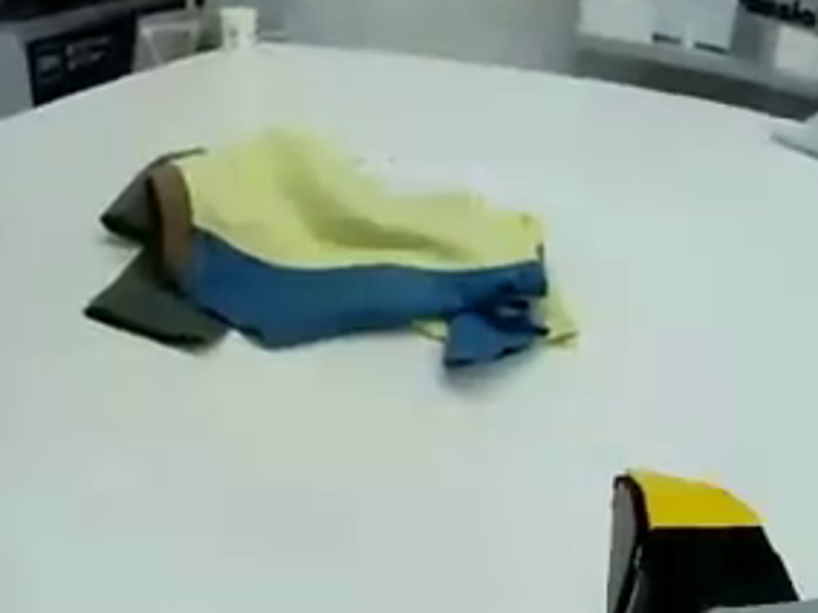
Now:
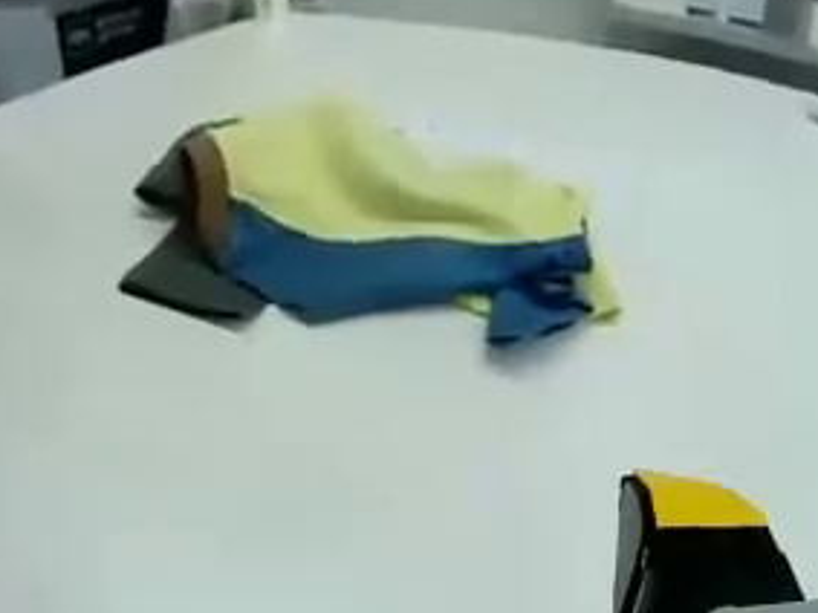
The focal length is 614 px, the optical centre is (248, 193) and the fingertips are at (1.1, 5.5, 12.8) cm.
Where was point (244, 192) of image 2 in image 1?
[207, 221]
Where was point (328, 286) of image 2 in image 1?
[289, 311]
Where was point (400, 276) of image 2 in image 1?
[359, 301]
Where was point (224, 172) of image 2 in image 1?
[187, 201]
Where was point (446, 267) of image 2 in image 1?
[404, 292]
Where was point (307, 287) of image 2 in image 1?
[269, 313]
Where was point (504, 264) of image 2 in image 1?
[461, 289]
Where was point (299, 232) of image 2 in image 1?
[261, 260]
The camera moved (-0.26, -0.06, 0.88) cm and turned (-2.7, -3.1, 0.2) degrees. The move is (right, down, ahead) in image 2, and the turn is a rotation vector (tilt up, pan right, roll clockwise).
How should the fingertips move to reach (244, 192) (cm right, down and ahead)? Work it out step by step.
In image 1: (207, 221)
Lens distortion: small
Corrected for the turn = (207, 221) rotated by (2.7, 3.1, -0.2) degrees = (240, 192)
Disparity in x = 240 - 244 = -4 px, too small to triangulate
Estimated depth ≈ 38.0 cm
Right of the camera = (x - centre x) * depth / focal length = (244 - 248) * 38.0 / 614 = -0.2 cm
Down from the camera = (y - centre y) * depth / focal length = (192 - 193) * 38.0 / 614 = -0.1 cm
From the fingertips = (right, down, depth) - fingertips = (-0.2, -0.1, 38.0) - (1.1, 5.5, 12.8) = (-1.3, -5.6, 25.2) cm
Between the fingers? no
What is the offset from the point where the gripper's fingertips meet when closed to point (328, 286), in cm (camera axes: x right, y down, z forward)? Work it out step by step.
In image 1: (289, 311)
Lens distortion: small
Corrected for the turn = (289, 311) rotated by (2.7, 3.1, -0.2) degrees = (322, 282)
Disparity in x = 322 - 328 = -6 px, too small to triangulate
Estimated depth ≈ 32.9 cm
Right of the camera ≈ 4.4 cm
Down from the camera ≈ 5.1 cm
From the fingertips = (right, down, depth) - fingertips = (4.4, 5.1, 32.9) - (1.1, 5.5, 12.8) = (3.3, -0.4, 20.1) cm
Between the fingers? no
